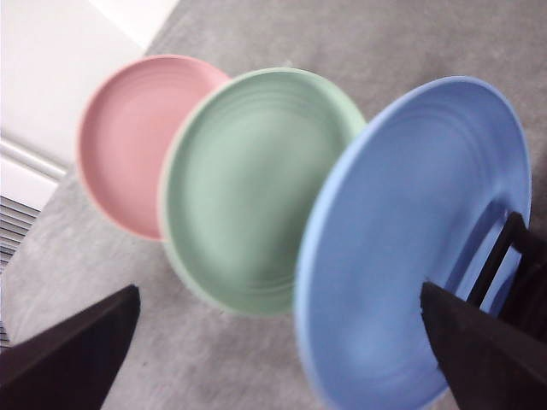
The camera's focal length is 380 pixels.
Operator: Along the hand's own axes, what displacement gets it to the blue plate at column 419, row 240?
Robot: Right by 8.5 cm, down by 3.5 cm and forward by 10.9 cm
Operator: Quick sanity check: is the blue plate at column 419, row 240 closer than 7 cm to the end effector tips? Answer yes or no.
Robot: No
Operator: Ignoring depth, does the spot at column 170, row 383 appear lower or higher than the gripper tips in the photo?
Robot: Lower
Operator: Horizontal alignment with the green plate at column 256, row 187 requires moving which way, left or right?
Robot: Left
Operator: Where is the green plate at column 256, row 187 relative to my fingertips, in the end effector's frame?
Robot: Left by 2.0 cm, down by 3.0 cm and forward by 19.7 cm
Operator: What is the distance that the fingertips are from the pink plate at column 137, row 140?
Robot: Approximately 34.9 cm
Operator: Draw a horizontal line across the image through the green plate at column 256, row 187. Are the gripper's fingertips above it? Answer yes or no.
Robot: No
